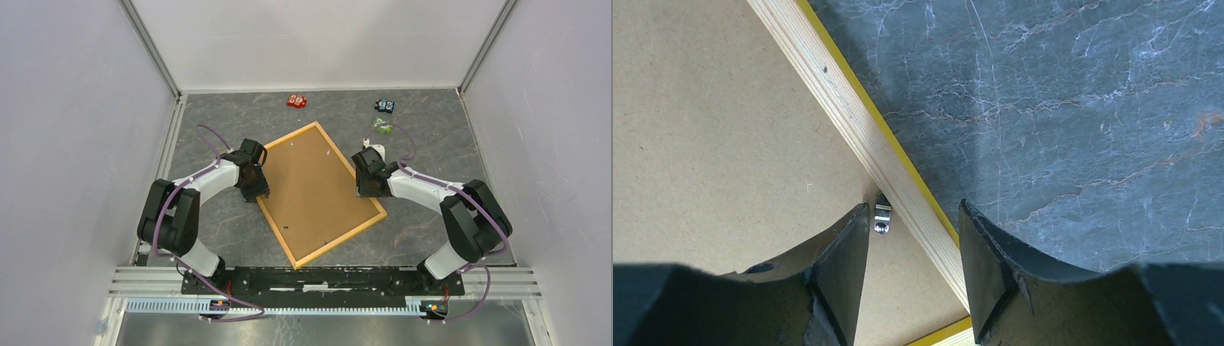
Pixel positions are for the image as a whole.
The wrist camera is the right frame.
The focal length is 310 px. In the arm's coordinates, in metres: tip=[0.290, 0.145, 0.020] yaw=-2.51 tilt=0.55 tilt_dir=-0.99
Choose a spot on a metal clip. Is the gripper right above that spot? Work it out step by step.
Metal clip: pixel (882, 216)
Going straight down, the gripper lands at: (913, 208)
Error right in the picture ≈ -0.016 m
Error up in the picture ≈ -0.006 m
Picture right, in the arm's axes = (cos(yaw), sin(yaw)) = (cos(-2.51), sin(-2.51)) = (-0.807, -0.590)
Picture up, in the arm's axes = (-sin(yaw), cos(yaw)) = (0.590, -0.807)
Move = error right · picture right + error up · picture up = -0.016 · (-0.807, -0.590) + (-0.006) · (0.590, -0.807) = (0.009, 0.014) m
Target = tip + move = (0.290, 0.145) + (0.009, 0.014) = (0.299, 0.159) m
Distance to move = √(0.009² + 0.014²) = 0.017 m
Lined up (within 0.02 m)? 0.017 < 0.02, so yes
